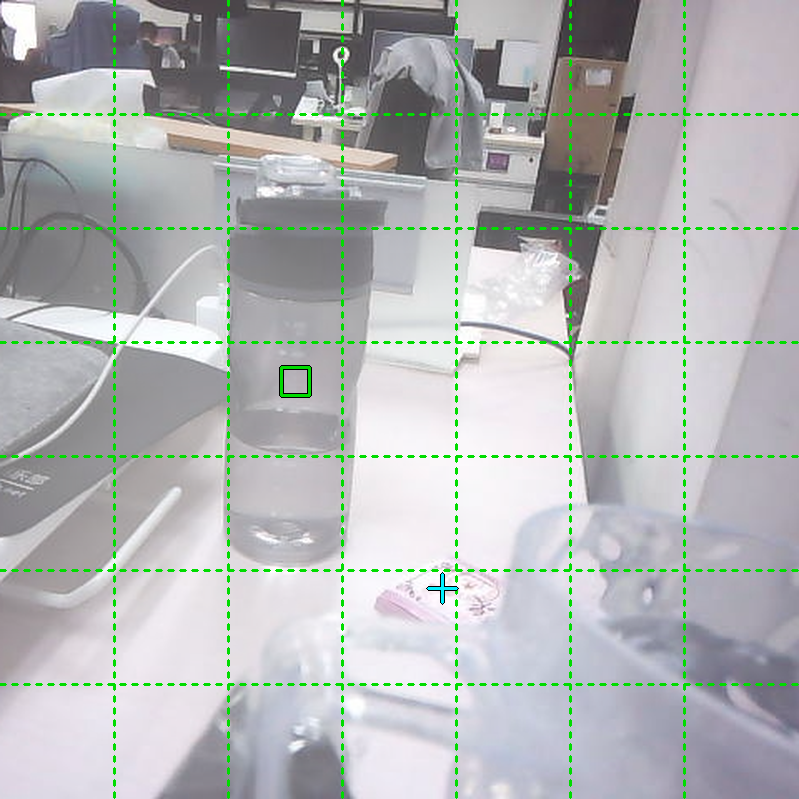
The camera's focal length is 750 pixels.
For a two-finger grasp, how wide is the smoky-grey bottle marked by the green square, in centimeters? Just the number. 6.4
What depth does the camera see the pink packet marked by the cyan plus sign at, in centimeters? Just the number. 38.0
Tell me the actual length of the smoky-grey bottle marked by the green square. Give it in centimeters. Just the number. 19.3
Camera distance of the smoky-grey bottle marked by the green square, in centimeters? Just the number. 36.2
